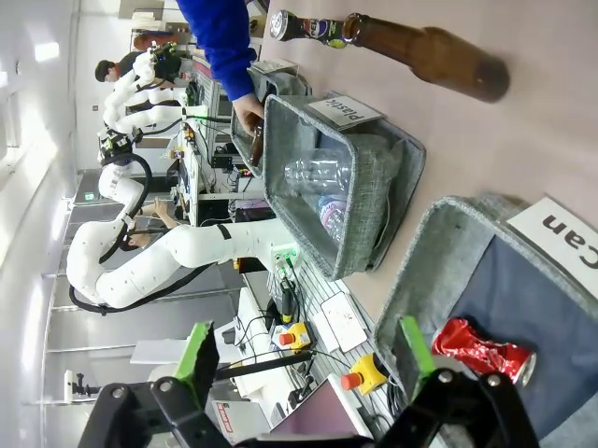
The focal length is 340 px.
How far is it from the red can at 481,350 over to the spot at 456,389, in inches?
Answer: 10.3 inches
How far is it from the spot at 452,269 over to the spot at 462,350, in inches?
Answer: 3.9 inches
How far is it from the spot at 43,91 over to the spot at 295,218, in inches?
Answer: 163.8 inches
